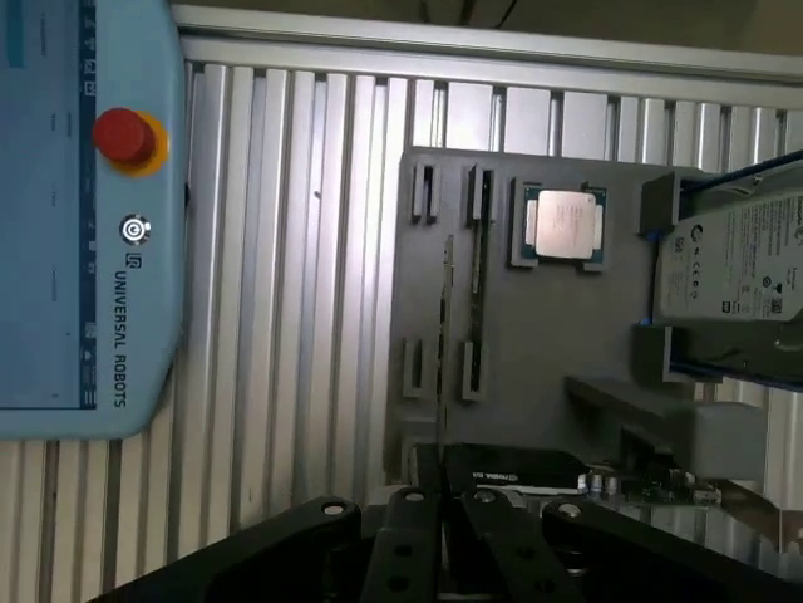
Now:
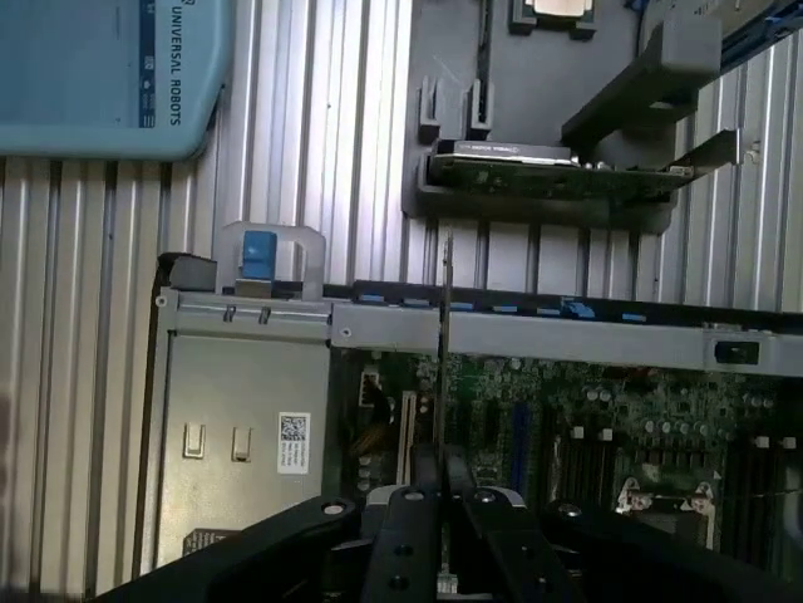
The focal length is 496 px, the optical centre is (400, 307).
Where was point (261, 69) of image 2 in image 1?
[223, 312]
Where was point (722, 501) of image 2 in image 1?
out of view
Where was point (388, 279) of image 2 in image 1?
hidden
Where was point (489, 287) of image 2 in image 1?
hidden
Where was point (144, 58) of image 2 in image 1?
[85, 325]
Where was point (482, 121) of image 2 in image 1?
[475, 389]
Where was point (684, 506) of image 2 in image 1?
out of view
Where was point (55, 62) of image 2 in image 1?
out of view
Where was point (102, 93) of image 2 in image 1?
[36, 367]
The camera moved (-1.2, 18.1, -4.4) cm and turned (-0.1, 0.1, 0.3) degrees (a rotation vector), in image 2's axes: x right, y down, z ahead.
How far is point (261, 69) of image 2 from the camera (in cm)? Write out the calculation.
Same point in image 1: (223, 312)
Lens distortion: small
Corrected for the turn = (223, 312) rotated by (0.1, -0.1, -0.3) degrees = (222, 312)
Disparity in y = 312 - 69 = 243 px
Pixels from centre = 312 - 307 = 5 px
Depth = (focal length * move down - pixels from centre * move ahead) / disparity = (496 * 18.1 - 5 * (-4.4)) / 243 = (8977.6 - (-22)) / 243 = 8999.6 / 243 = 37.0 cm
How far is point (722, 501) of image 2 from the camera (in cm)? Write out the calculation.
Same point in image 1: out of view, so can't triangulate
Depth ~ 36.4 cm
